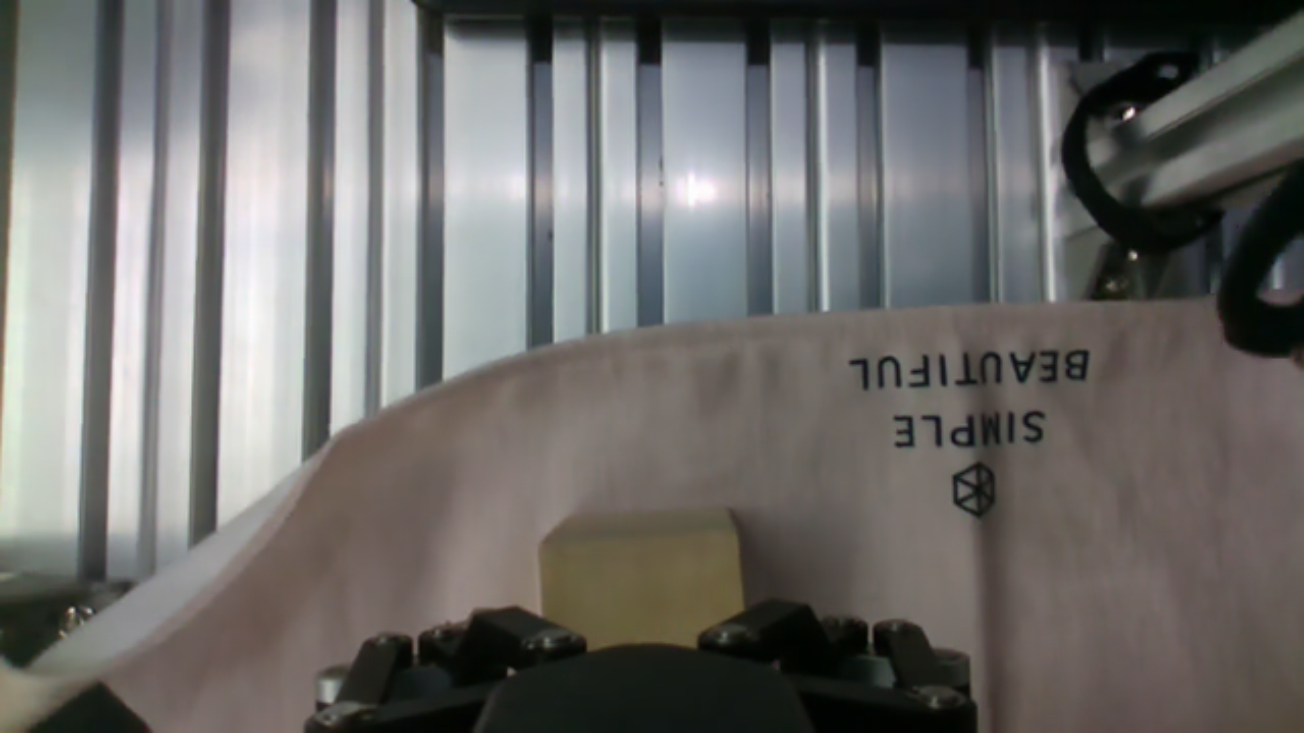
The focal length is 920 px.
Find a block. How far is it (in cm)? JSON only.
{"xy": [640, 571], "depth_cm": 26.6}
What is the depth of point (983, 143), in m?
0.333
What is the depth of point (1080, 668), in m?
0.318
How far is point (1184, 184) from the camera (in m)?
0.257
